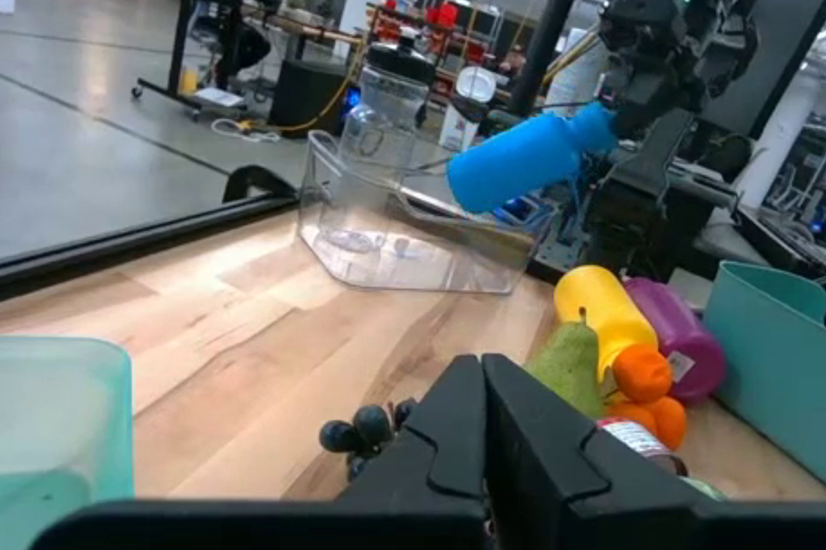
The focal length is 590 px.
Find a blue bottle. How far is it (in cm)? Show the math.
Pixel: (525, 159)
Endpoints: (452, 188), (611, 122)
Size in pixels = sqrt((611 - 452)^2 + (188 - 122)^2) = 172 px
Actual size: about 17.3 cm
Depth = focal length * actual size / size in pixels = 590 * 17.3 / 172 = 59.3 cm
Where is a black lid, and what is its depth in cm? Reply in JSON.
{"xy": [397, 60], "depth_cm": 56.1}
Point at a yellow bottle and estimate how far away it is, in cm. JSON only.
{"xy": [590, 289], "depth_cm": 55.4}
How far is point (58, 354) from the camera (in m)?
0.258
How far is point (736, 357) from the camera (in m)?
0.555
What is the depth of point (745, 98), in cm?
106.5
